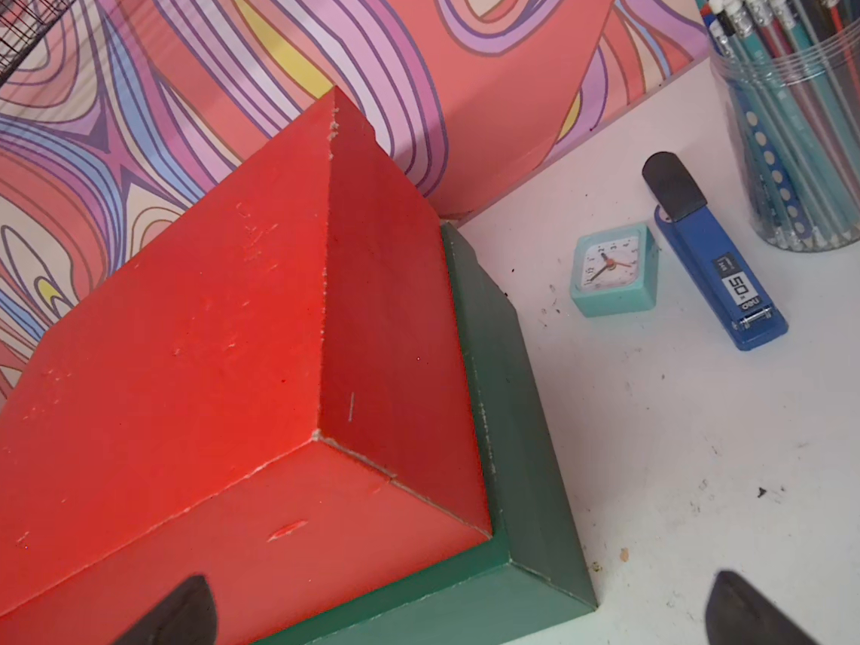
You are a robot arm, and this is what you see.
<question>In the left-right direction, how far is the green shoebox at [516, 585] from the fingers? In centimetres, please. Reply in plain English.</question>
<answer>For the fingers to line up with the green shoebox at [516, 585], the hand should shift 2.4 centimetres right.</answer>
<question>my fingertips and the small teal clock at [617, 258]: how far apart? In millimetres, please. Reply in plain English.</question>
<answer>The gap between the jaw tips and the small teal clock at [617, 258] is about 358 millimetres.</answer>
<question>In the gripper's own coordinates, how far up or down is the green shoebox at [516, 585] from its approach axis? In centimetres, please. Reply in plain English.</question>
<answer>In gripper coordinates, the vertical correction needed to align with the green shoebox at [516, 585] is 13.9 centimetres down.</answer>
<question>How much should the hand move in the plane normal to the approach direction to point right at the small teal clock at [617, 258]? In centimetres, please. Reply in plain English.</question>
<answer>The alignment correction needed for the small teal clock at [617, 258] in the gripper frame is 12.2 centimetres right and 6.1 centimetres down.</answer>
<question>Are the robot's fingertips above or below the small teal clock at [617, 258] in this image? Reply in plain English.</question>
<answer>The robot's fingertips appear below the small teal clock at [617, 258] in the image.</answer>
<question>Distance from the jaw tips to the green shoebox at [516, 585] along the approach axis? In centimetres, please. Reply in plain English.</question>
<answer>The forward distance from the fingertips along the gripper's pointing direction to the green shoebox at [516, 585] is 10.8 centimetres.</answer>
